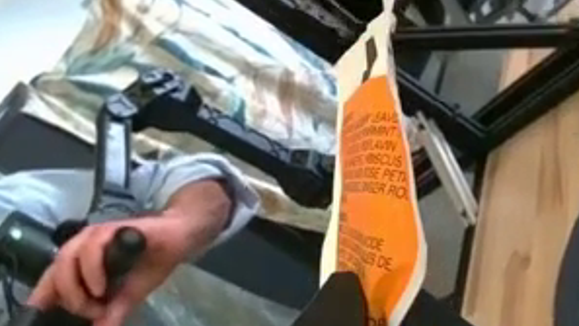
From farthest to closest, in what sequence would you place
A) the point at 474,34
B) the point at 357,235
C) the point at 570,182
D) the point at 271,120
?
the point at 271,120
the point at 474,34
the point at 570,182
the point at 357,235

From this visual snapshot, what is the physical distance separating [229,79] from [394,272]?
2.95 m

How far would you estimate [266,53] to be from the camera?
3136 mm

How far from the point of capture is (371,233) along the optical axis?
0.10 metres

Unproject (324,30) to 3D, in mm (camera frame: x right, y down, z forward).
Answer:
(41, -150, 727)

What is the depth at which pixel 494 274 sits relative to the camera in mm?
634

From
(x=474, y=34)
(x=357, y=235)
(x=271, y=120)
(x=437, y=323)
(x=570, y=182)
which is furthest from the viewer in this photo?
(x=271, y=120)

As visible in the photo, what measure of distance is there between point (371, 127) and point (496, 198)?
64.3cm

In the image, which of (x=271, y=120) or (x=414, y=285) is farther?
(x=271, y=120)

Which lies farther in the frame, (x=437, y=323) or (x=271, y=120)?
(x=271, y=120)

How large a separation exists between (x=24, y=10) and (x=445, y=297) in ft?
11.70

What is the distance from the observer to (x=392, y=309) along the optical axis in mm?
89

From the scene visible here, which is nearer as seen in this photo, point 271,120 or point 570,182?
point 570,182

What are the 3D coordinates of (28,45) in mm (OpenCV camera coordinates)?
(-1434, -641, 3597)

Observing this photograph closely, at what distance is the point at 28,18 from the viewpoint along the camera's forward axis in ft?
12.03

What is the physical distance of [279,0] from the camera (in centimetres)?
72.1

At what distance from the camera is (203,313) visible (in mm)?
2499

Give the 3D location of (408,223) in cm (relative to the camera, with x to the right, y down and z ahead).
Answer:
(1.8, 0.9, 9.6)

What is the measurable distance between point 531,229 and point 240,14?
8.933 ft

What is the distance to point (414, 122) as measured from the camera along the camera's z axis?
78.2 centimetres

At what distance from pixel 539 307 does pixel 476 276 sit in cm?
12.0

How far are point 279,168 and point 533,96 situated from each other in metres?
0.34

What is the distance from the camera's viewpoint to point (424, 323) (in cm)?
8.3
